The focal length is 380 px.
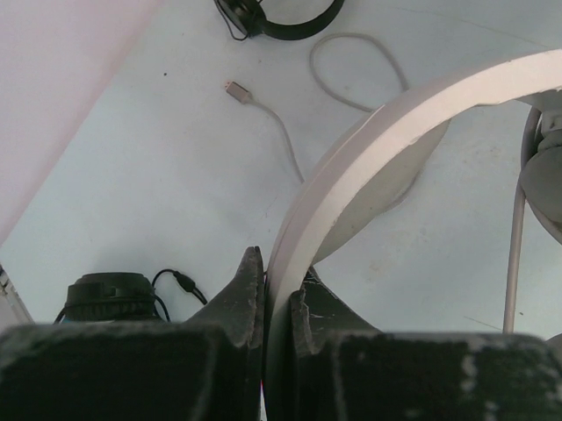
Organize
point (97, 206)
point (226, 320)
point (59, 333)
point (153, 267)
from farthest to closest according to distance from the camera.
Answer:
point (97, 206) > point (153, 267) > point (226, 320) > point (59, 333)

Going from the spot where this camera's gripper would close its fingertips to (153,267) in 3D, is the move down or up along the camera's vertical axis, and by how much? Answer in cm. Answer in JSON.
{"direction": "down", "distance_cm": 5.9}

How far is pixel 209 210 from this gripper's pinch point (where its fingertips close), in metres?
0.36

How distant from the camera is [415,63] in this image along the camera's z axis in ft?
1.37

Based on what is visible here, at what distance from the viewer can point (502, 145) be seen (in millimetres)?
364

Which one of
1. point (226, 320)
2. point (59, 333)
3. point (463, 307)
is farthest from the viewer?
point (463, 307)

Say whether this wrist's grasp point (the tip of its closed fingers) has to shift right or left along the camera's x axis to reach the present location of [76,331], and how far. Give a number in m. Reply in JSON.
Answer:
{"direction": "left", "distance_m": 0.019}

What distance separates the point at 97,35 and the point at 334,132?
0.42 m

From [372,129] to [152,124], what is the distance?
533 mm

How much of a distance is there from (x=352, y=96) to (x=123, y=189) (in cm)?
36.1

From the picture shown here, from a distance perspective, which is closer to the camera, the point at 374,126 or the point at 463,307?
the point at 374,126

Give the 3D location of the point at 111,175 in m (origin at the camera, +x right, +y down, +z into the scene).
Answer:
(-0.261, -0.054, 0.586)

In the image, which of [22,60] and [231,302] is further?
[22,60]

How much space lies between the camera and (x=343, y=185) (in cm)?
9.5

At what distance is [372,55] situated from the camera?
1.452 ft

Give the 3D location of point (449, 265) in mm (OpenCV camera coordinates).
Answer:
(163, 53, 362)

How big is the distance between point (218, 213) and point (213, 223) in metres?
0.01

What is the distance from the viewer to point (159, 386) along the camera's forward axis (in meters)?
0.03

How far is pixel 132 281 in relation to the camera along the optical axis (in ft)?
1.47

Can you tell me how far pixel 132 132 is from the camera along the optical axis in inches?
23.11

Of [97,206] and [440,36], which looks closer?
[440,36]

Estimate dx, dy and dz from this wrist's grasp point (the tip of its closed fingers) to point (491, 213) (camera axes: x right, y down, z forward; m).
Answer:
(0.201, -0.015, 0.207)

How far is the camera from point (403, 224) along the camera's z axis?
38.8 cm

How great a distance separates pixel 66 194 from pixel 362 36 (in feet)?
1.70

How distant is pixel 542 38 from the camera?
36.8cm

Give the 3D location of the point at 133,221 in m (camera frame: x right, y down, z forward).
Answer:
(-0.214, 0.016, 0.548)

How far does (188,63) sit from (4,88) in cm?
26.2
